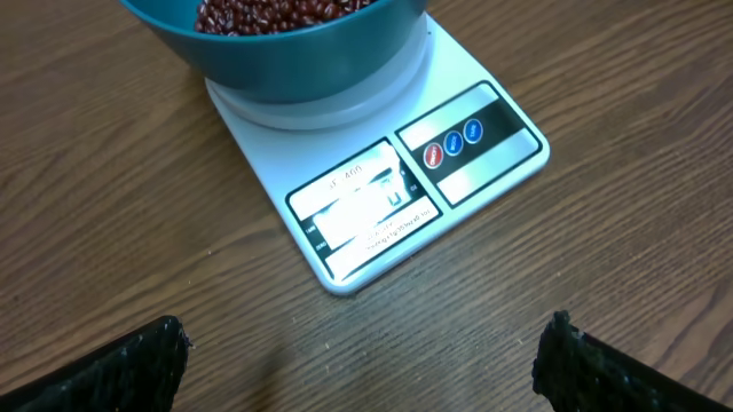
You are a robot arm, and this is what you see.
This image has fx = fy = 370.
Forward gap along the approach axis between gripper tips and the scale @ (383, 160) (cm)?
Still 13.0 cm.
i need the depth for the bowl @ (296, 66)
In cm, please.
Roughly 15.9 cm.
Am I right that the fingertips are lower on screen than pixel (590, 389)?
No.
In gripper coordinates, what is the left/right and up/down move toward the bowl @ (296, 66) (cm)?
Move 3.1 cm left and 5.6 cm up.
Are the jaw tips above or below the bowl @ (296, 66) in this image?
The jaw tips appear below the bowl @ (296, 66) in the image.
